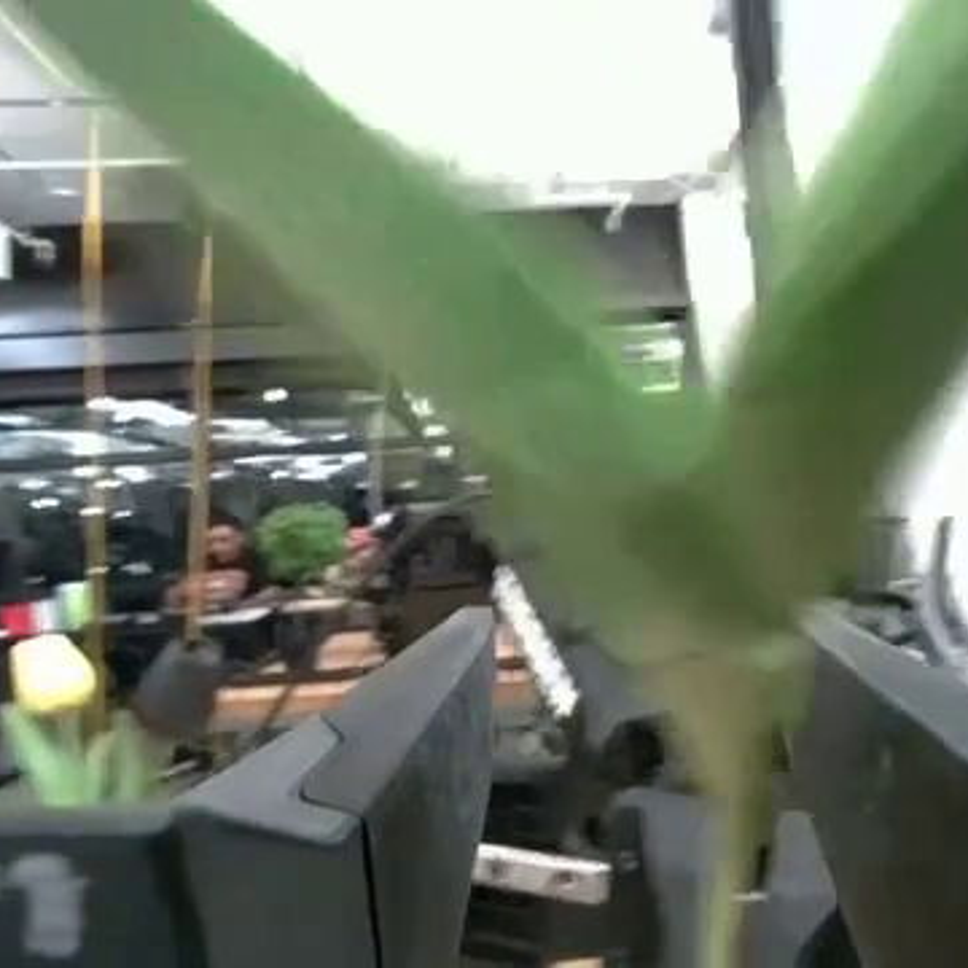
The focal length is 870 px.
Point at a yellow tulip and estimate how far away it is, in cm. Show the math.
Pixel: (52, 668)
Opposite edges: (47, 634), (60, 711)
Size in the image = √((60 - 47)² + (711 - 634)²) = 78 px
Real size ≈ 4.8 cm
Distance from the camera = focal length · real size / size in the image = 870 · 4.8 / 78 = 53.5 cm
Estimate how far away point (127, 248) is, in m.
4.538
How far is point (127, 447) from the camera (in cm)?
432.7
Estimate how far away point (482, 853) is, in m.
0.249
